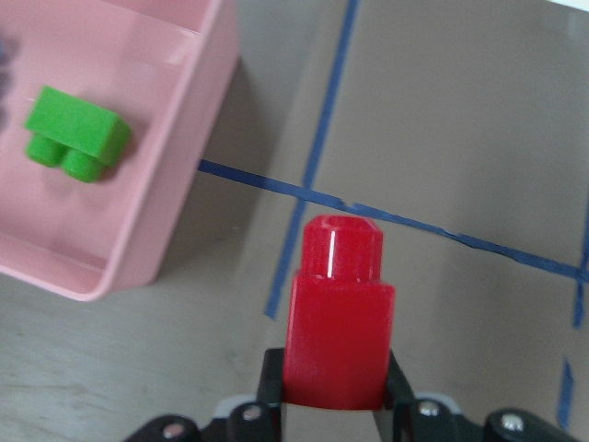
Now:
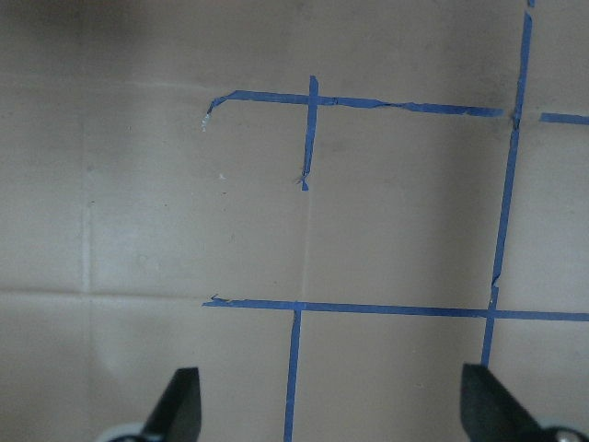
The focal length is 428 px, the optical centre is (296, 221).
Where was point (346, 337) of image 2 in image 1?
out of view
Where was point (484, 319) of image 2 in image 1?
out of view
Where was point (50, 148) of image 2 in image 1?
out of view
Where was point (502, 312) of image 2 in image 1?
out of view
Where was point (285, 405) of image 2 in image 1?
out of view
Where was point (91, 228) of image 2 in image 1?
out of view
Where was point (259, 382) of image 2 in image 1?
out of view
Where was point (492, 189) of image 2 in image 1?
out of view
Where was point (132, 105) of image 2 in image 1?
out of view
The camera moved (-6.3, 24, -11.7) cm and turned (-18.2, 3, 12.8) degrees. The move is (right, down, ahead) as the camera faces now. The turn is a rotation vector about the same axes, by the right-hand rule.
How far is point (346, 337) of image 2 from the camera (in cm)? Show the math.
Match in image 1: out of view, so can't triangulate
Estimated depth: about 52.1 cm
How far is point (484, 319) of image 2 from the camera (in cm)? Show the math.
Match in image 1: out of view, so can't triangulate
Estimated depth: about 52.8 cm
